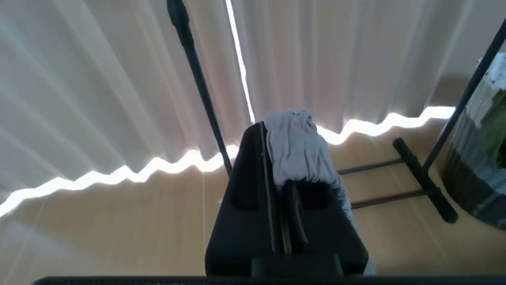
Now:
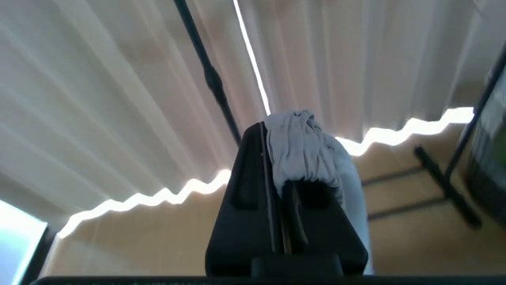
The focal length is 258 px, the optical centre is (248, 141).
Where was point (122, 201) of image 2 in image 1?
[75, 179]
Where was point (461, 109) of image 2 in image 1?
[441, 108]
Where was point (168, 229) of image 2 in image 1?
[124, 212]
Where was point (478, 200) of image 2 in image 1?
[455, 195]
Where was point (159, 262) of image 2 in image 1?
[110, 247]
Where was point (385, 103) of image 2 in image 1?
[369, 89]
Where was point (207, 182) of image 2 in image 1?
[173, 161]
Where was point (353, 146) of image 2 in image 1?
[332, 136]
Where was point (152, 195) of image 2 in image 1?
[109, 172]
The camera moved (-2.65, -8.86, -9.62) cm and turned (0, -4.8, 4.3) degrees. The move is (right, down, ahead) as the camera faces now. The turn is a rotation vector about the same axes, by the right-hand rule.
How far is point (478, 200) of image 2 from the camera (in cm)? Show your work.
Match in image 1: (455, 195)
Lens distortion: too large to triangulate
Depth by eye ~ 96.1 cm
